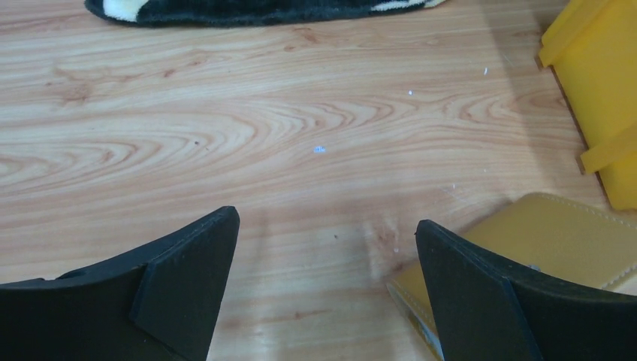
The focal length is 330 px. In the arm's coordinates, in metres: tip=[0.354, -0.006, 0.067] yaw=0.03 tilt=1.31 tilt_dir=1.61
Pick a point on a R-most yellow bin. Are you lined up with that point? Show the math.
R-most yellow bin: pixel (589, 39)
Where the gripper would land, going straight down: (326, 252)
Gap right in the picture ≈ 0.171 m
Gap up in the picture ≈ 0.129 m
Picture right, in the arm's axes = (cos(yaw), sin(yaw)) = (cos(0.03), sin(0.03)) = (1.000, 0.030)
Picture up, in the arm's axes = (-sin(yaw), cos(yaw)) = (-0.030, 1.000)
Move = gap right · picture right + gap up · picture up = 0.171 · (1.000, 0.030) + 0.129 · (-0.030, 1.000) = (0.167, 0.134) m
Goal = tip + move = (0.354, -0.006) + (0.167, 0.134) = (0.521, 0.128) m
Length of the move = √(0.167² + 0.134²) = 0.214 m
Lined up (within 0.02 m)? 0.214 ≥ 0.02, so no
